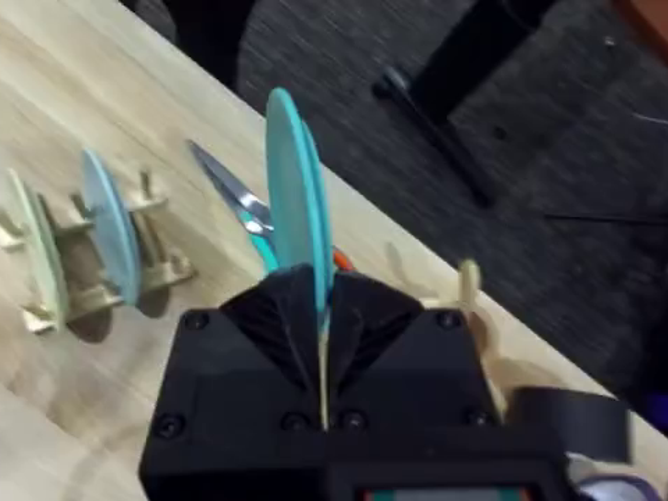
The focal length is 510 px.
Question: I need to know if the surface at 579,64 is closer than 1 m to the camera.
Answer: No.

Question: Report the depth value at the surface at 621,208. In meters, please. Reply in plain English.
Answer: In this image, the depth of the surface at 621,208 is roughly 1.832 m.

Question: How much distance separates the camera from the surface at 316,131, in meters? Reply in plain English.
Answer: The surface at 316,131 lies at roughly 1.522 m from the camera.

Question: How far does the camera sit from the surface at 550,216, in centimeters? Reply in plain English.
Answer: The camera sees the surface at 550,216 at a depth of 171.4 cm.

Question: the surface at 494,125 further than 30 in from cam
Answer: Yes.

